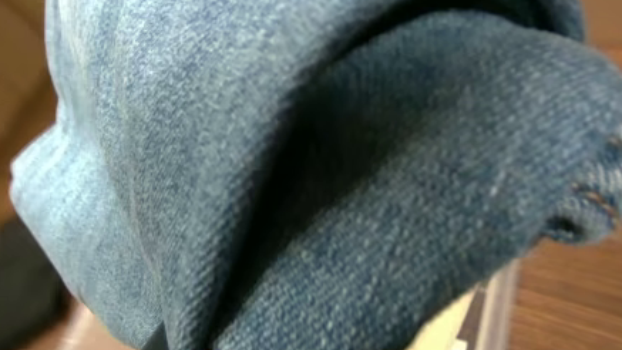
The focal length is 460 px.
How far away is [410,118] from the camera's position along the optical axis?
0.207ft

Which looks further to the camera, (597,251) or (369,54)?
(597,251)

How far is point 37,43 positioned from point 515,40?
0.96m

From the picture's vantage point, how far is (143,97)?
0.242 feet

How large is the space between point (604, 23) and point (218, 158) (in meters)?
0.44

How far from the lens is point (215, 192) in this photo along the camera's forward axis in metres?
0.06

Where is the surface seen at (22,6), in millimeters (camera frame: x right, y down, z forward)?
(-507, -295, 751)

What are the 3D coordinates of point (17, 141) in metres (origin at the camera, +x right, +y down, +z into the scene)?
(-0.514, -0.058, 0.764)

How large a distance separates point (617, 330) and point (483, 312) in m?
0.08

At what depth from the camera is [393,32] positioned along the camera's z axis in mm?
66

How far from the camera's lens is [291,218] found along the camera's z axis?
0.07m

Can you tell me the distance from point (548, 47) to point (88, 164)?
0.12m

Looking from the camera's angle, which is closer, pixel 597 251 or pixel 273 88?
pixel 273 88

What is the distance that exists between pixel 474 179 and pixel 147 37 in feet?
0.18

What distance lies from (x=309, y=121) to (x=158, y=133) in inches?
0.95

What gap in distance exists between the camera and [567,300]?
13.46 inches

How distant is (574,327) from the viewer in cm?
33.2

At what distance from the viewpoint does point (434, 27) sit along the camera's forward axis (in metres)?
0.07

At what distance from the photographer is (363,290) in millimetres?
59

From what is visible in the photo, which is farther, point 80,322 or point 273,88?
point 80,322

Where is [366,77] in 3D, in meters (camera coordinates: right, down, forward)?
(0.008, -0.014, 0.065)
